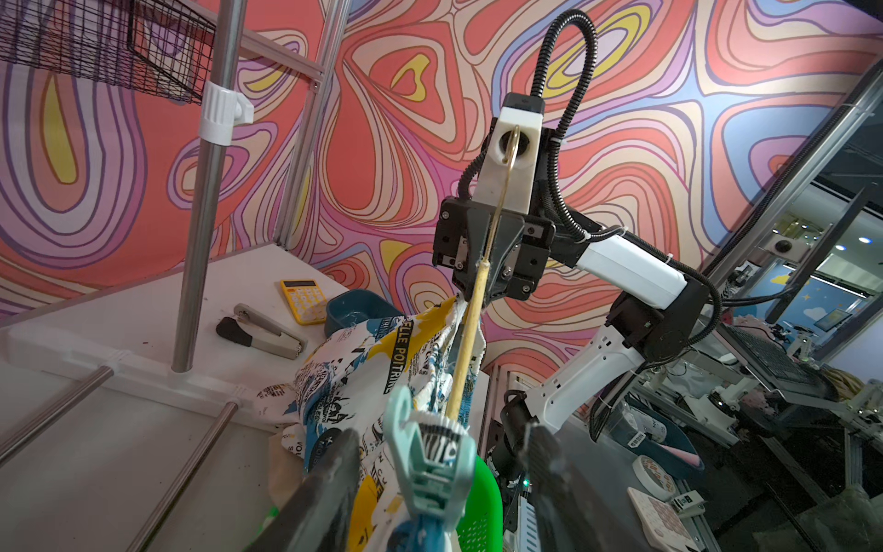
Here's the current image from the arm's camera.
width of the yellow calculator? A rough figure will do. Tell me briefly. 0.08 meters or so.
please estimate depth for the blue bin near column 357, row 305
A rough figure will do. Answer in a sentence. The blue bin near column 357, row 305 sits about 0.78 meters away.
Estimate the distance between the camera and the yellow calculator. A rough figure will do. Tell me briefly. Roughly 0.73 meters from the viewpoint.
